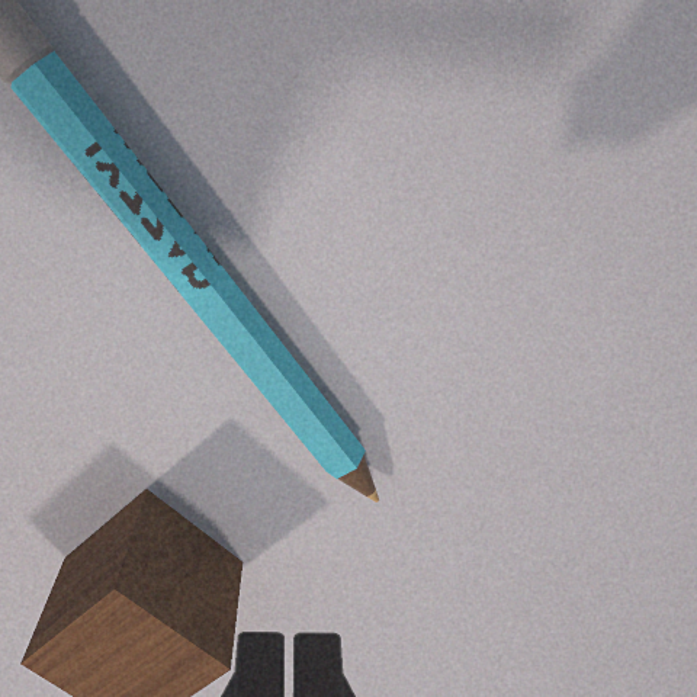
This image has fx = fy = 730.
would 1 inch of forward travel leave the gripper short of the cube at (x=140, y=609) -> Yes.
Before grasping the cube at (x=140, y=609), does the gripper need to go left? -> Yes.
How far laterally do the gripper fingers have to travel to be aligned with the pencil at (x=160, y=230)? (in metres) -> 0.023 left
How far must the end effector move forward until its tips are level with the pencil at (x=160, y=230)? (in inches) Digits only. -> 2.5
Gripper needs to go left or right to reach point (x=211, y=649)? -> left
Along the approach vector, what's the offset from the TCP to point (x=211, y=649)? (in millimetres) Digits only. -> 44
